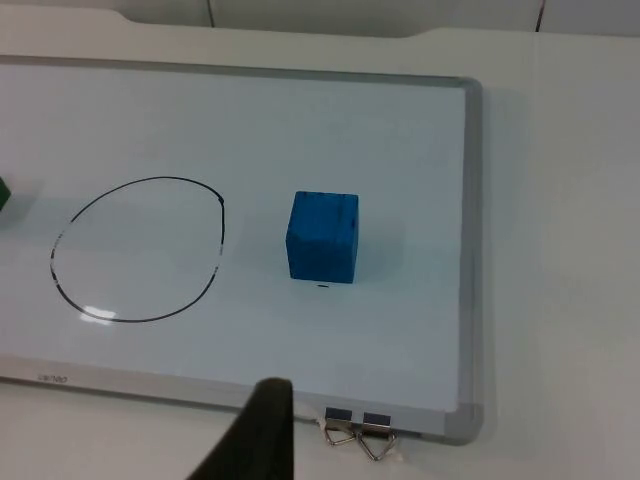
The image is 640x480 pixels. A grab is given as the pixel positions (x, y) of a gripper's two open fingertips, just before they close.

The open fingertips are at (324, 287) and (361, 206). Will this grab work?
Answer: Yes

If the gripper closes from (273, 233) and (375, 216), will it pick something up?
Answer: Yes

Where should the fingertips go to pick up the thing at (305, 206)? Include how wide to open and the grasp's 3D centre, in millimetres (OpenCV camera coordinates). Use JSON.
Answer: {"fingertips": [[279, 240], [371, 244]], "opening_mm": 71, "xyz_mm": [5, -12, 467]}

